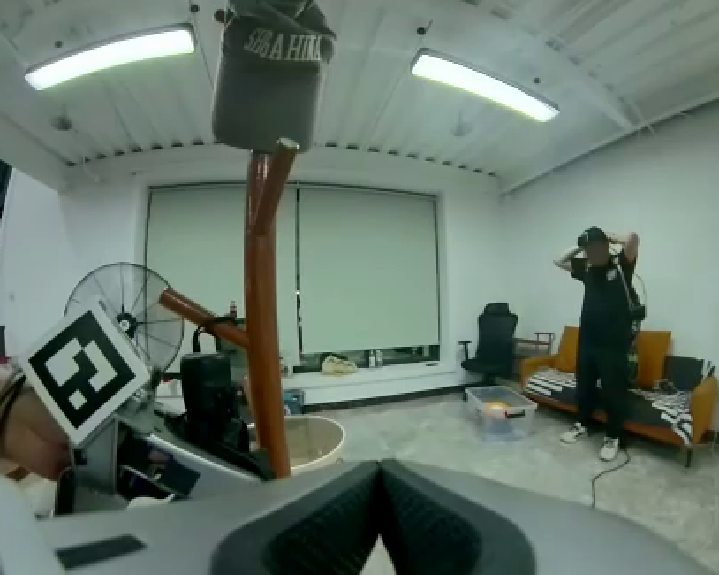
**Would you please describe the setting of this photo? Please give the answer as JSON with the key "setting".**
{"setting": "indoor room with white walls"}

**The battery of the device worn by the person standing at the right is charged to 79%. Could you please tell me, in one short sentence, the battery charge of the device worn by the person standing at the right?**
The device's battery is charged to 79%.

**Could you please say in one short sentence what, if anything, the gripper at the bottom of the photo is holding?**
The gripper does not appear to be holding anything.

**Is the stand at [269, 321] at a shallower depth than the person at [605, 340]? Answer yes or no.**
yes

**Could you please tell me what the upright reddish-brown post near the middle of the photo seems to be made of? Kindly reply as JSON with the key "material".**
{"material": "wood"}

